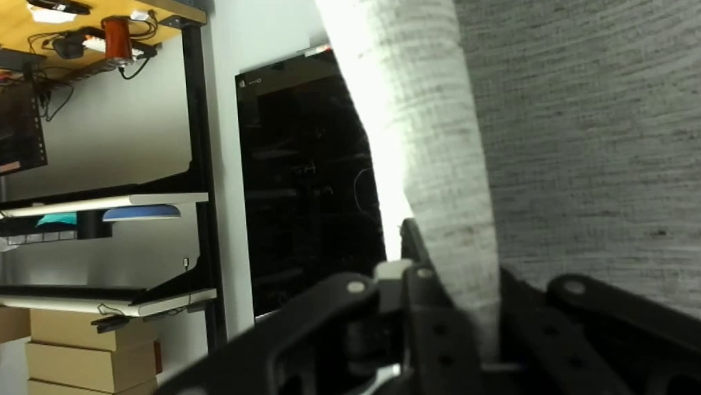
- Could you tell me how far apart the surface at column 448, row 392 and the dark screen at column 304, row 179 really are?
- 1.56 metres
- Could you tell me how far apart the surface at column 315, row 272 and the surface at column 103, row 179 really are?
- 1.14 metres
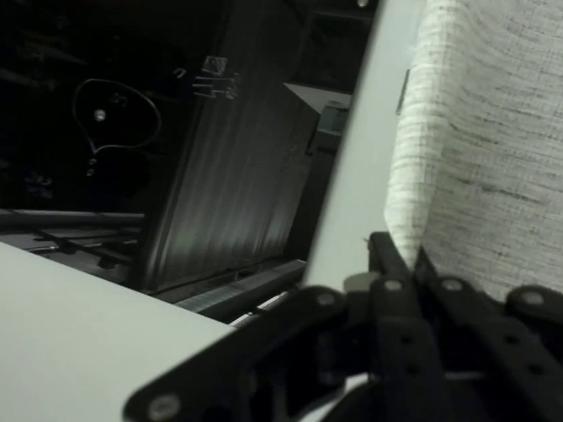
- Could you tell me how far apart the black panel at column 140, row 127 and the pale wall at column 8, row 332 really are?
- 0.71 metres
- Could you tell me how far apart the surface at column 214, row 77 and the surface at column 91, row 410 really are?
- 1.00 metres
